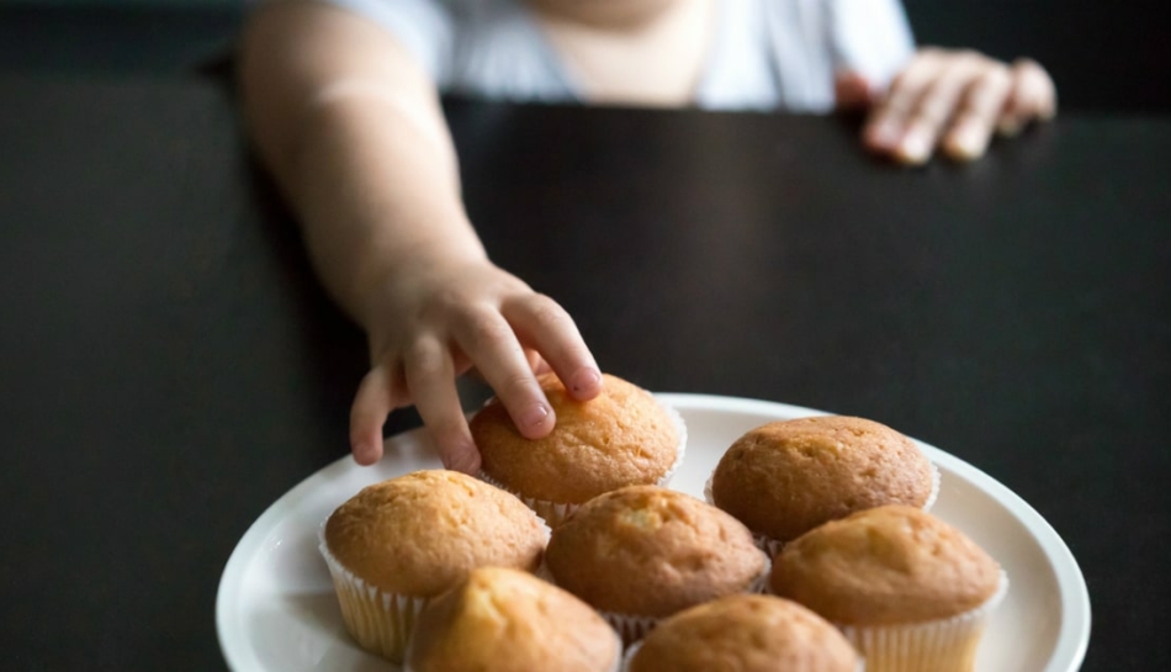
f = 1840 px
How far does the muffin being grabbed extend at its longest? roughly 2.6 inches
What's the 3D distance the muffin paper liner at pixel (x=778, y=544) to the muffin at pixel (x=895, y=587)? roughly 2.3 inches
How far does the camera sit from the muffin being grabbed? roughly 23.3 inches
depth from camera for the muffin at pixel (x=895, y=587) roughly 19.7 inches
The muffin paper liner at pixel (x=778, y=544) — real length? roughly 2.8 inches
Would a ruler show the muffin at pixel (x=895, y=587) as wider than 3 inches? nope
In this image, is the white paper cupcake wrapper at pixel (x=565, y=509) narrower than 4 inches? yep
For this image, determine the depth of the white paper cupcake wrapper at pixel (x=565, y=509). roughly 23.3 inches
